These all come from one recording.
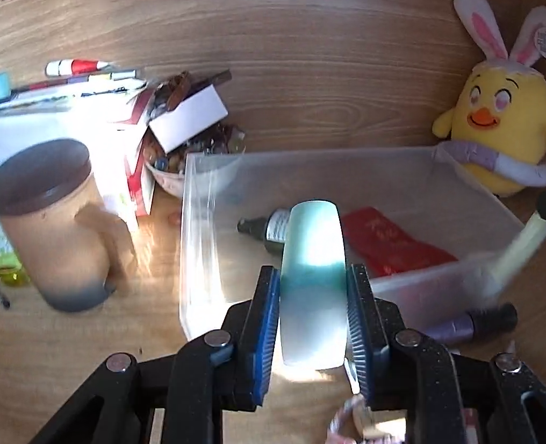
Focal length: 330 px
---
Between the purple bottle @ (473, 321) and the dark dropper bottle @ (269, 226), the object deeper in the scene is the dark dropper bottle.
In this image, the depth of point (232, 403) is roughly 0.070 metres.
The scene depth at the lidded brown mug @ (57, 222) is 0.179 metres.
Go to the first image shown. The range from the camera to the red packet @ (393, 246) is 0.285 metres.
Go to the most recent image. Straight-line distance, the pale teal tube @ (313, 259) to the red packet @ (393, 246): 0.192 metres.
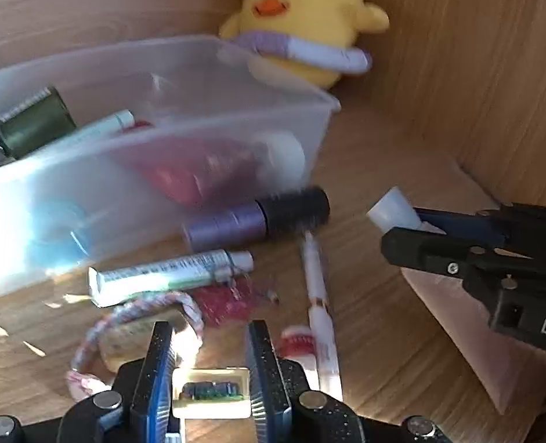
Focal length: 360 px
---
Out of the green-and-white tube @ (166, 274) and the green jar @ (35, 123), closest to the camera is the green-and-white tube.
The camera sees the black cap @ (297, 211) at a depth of 0.207 metres.
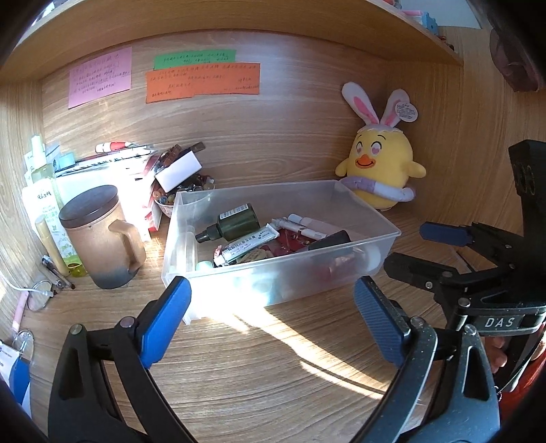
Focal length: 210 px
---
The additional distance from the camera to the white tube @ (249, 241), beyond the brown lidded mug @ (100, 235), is 0.081 metres.
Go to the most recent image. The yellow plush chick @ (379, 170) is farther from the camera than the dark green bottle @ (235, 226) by 0.063 metres.
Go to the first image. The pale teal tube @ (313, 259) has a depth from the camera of 0.117 metres.
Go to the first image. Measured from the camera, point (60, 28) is 0.265 metres away.
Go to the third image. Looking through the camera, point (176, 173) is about 0.298 metres away.
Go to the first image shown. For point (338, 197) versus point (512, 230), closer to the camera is point (512, 230).
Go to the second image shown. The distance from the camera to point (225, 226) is 0.191 metres.
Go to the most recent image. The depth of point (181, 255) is 0.230 metres.
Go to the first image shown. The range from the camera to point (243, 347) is 0.080 metres.
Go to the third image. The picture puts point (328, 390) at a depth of 0.136 metres.
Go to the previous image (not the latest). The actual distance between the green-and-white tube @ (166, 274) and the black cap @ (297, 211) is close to 0.083 metres.
